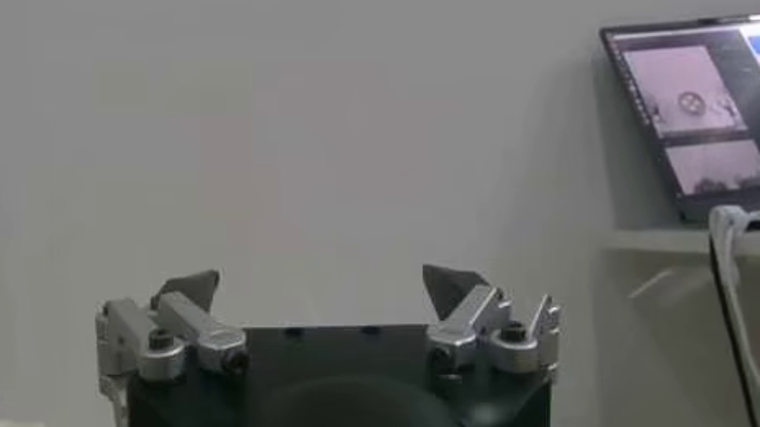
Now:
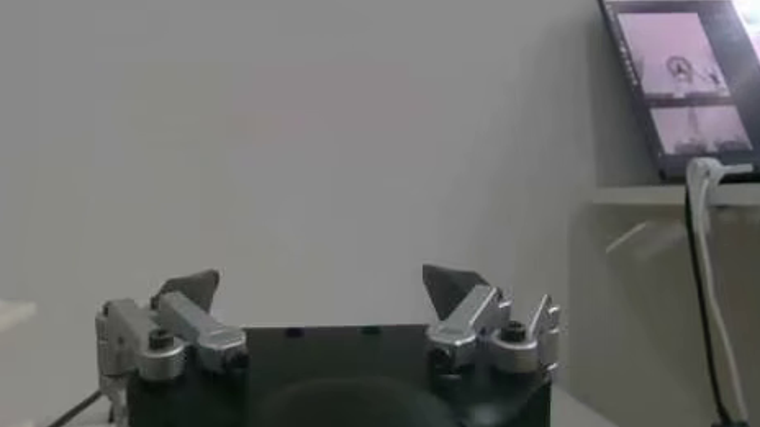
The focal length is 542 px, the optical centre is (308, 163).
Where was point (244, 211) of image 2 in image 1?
[257, 274]
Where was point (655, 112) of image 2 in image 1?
[671, 151]
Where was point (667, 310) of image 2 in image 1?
[700, 352]
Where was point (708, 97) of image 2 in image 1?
[724, 132]
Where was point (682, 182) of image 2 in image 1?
[704, 226]
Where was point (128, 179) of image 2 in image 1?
[139, 247]
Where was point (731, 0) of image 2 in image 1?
[739, 30]
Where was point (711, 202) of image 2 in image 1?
[738, 251]
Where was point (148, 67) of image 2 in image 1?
[154, 135]
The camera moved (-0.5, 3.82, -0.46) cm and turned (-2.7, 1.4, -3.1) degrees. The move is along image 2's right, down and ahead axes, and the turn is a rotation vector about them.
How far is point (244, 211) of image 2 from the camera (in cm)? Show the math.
In image 1: (257, 274)
Lens distortion: small
Without the rotation = (257, 274) rotated by (2.7, -1.4, 3.1) degrees = (239, 245)
Shift in y = 245 - 211 = 34 px
Pixels from centre = 245 - 163 = 82 px
Depth = (focal length · move down - pixels from centre · move ahead) / shift = (542 · 3.82 - 82 · (-0.46)) / 34 = (2070.44 - (-37.72)) / 34 = 2108.16 / 34 = 62.0 cm
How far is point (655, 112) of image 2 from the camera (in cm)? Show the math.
In image 1: (671, 151)
Lens distortion: small
Without the rotation = (671, 151) rotated by (2.7, -1.4, 3.1) degrees = (653, 145)
Shift in y = 145 - 112 = 33 px
Pixels from centre = 145 - 163 = -18 px
Depth = (focal length · move down - pixels from centre · move ahead) / shift = (542 · 3.82 - (-18) · (-0.46)) / 33 = (2070.44 - 8.28) / 33 = 2062.16 / 33 = 62.5 cm
